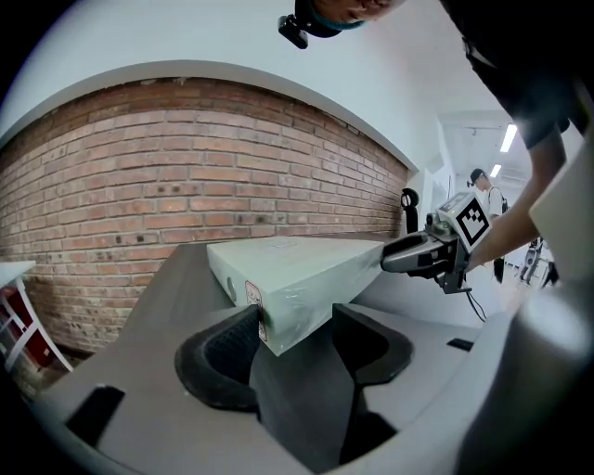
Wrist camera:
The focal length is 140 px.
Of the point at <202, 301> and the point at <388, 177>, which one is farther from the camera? The point at <388, 177>.
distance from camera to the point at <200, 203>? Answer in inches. Approximately 18.1 in.
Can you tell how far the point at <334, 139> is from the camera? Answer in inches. Approximately 27.3 in.
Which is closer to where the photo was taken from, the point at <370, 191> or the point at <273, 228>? The point at <273, 228>.
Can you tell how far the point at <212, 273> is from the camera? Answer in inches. Approximately 11.7 in.
